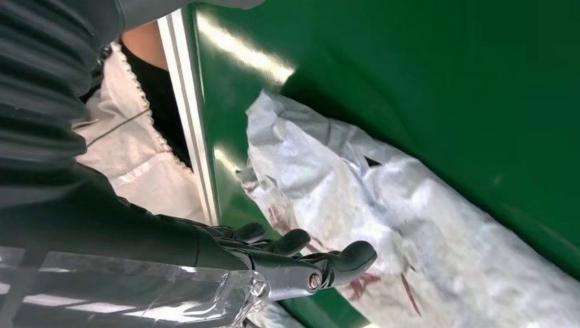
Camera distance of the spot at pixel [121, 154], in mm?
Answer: Around 750 mm.
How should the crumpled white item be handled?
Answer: Grip a loose fold gently and lift slowly so it doesn't snag or tear.
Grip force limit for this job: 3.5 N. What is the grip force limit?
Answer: The grip force limit is 3.5 N.
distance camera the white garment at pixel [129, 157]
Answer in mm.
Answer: Around 765 mm.
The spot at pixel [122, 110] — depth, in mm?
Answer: Around 751 mm.
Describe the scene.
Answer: A dark robotic hand with jointed fingers reaches over a shiny green surface. Crumpled white material with reddish-brown marks lies beneath it. Beyond a pale metallic edge, more whitish fabric is partly visible.
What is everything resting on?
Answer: A shiny green surface
